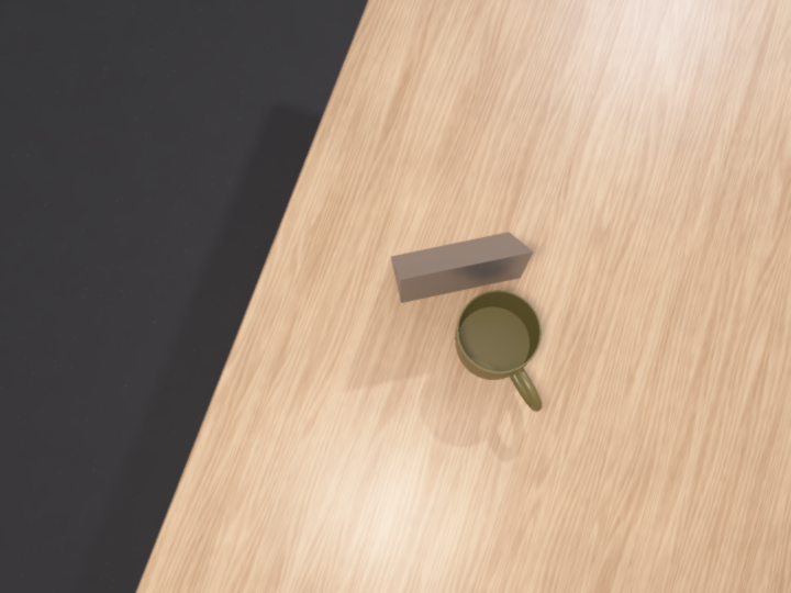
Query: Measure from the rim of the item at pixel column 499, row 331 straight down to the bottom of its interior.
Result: 58 millimeters.
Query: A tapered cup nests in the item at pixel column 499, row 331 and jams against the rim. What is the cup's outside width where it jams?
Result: 76 millimeters.
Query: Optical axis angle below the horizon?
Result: 77 deg.
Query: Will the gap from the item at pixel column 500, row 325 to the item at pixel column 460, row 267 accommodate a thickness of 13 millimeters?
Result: Yep.
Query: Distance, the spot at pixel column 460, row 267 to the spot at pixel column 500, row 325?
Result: 107 millimeters.
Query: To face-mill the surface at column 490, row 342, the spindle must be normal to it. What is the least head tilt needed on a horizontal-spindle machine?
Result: 90 deg.
